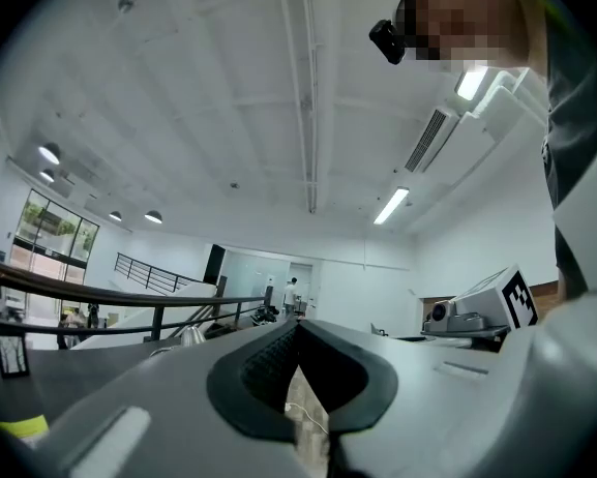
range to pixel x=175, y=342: 73.5 cm
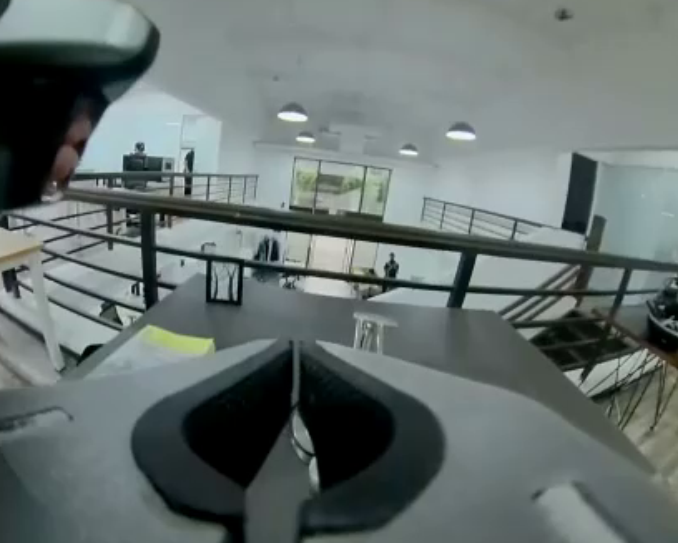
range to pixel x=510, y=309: 269.5 cm
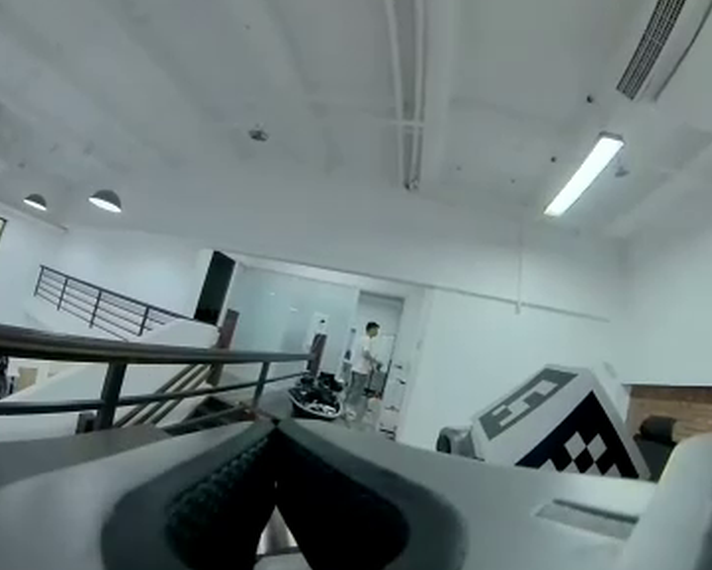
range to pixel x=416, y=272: 376.4 cm
